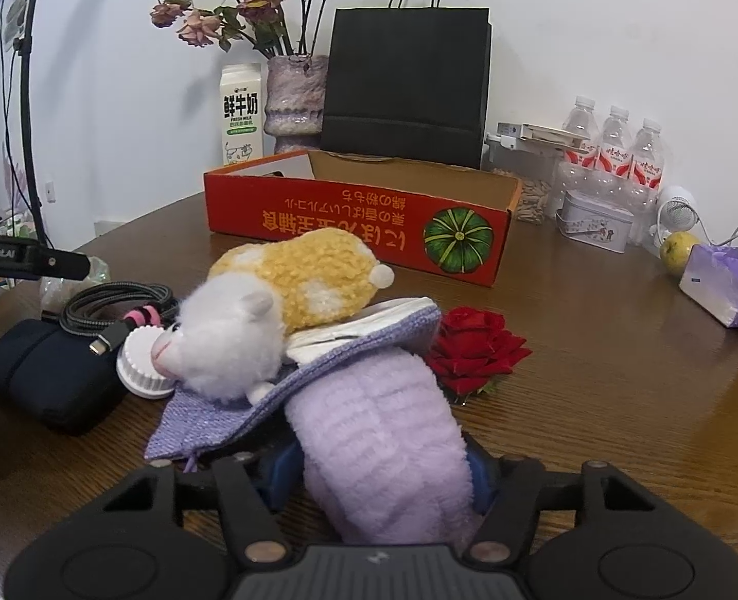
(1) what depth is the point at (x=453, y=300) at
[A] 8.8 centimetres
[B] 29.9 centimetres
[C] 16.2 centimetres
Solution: [B]
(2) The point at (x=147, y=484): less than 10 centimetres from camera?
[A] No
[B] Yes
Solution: [B]
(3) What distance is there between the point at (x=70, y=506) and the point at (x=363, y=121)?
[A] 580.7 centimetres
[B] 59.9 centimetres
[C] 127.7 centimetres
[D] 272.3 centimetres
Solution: [B]
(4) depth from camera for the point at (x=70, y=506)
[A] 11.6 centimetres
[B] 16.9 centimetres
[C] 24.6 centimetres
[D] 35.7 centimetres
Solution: [A]
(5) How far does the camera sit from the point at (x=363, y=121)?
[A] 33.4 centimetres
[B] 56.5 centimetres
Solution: [B]
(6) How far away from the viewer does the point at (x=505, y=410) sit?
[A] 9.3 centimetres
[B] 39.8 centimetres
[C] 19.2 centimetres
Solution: [C]
